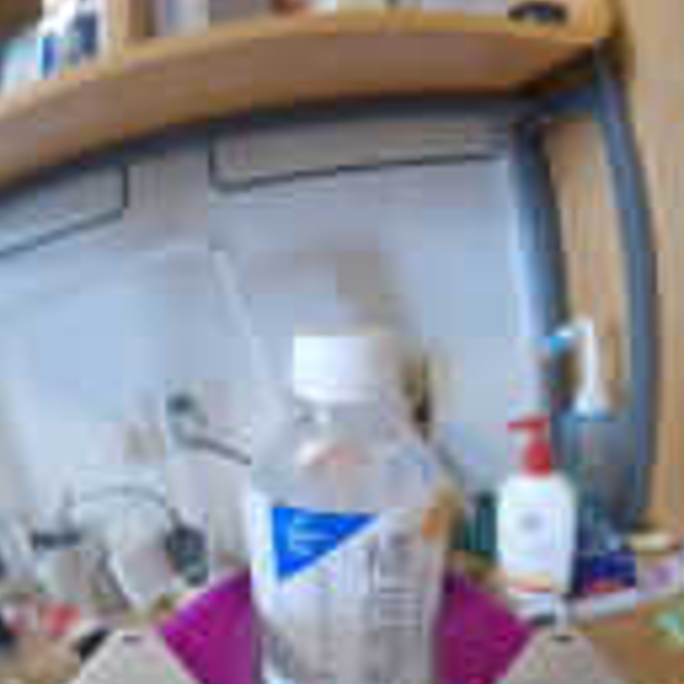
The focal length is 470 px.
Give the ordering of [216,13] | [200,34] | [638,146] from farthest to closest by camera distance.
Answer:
[216,13]
[638,146]
[200,34]

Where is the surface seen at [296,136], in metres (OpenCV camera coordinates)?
(-0.054, -0.248, 0.522)

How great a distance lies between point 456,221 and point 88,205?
460 millimetres

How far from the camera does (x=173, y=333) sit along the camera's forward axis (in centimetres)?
52.5

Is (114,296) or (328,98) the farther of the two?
(114,296)

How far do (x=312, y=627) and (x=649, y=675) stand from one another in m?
0.36

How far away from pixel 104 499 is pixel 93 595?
0.16m

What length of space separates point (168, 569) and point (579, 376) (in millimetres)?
560

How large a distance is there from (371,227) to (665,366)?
37.0 centimetres

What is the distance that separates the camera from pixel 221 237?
44.3 centimetres

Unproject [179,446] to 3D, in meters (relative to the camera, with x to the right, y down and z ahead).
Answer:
(-0.199, 0.124, 0.535)

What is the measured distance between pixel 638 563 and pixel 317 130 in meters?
0.60

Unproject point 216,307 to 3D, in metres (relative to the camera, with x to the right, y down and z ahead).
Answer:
(-0.146, -0.042, 0.530)

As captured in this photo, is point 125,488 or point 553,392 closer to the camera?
point 125,488

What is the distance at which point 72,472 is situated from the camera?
0.52 metres

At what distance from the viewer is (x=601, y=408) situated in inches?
16.69

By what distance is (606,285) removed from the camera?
0.47 metres

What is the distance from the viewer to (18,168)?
1.097 ft

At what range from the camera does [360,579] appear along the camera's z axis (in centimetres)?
9.1

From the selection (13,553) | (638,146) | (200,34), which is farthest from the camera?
(13,553)

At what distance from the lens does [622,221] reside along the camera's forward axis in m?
0.38

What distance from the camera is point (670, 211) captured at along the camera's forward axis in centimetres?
34.5

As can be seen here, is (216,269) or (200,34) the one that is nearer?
(200,34)
